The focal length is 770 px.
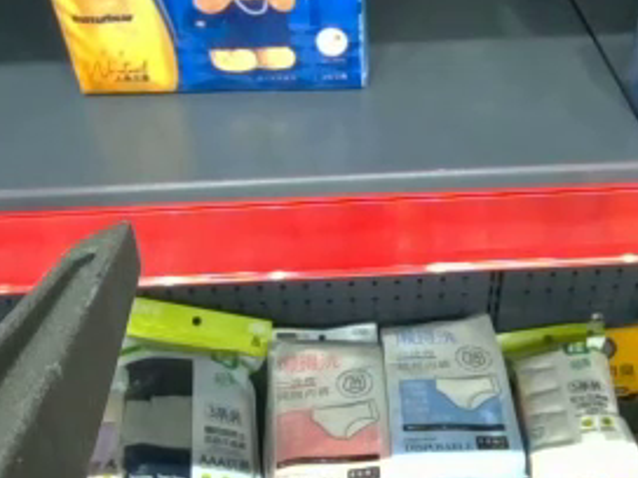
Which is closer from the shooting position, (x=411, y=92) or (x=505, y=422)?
(x=411, y=92)

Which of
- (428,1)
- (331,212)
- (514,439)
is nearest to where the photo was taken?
(331,212)

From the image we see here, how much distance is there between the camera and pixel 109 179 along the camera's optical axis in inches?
14.98

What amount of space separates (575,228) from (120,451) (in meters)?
0.50

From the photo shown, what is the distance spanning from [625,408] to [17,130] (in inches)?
25.58

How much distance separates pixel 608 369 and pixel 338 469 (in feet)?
0.98

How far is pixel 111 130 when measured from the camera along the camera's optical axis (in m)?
0.42

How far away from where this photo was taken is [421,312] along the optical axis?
83.1 centimetres

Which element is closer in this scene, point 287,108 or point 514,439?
point 287,108

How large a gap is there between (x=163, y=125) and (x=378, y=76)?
130 mm

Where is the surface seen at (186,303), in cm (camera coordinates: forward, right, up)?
(80.7, -13.8, -6.9)

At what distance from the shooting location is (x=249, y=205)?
0.37 metres

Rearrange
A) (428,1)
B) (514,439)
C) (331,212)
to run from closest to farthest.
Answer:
(331,212) → (428,1) → (514,439)

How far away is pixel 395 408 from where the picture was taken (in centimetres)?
74.7

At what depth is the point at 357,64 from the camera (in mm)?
430

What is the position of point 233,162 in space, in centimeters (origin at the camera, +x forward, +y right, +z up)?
(38.7, -4.2, 3.8)

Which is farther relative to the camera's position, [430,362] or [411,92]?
[430,362]

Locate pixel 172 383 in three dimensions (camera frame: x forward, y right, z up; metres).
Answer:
(0.754, -0.143, -0.144)

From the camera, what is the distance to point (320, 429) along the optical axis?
0.74 metres

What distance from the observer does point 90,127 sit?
42.3 cm

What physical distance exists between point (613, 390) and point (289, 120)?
51.1cm

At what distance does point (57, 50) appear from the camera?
1.635ft

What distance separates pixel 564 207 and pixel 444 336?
451mm
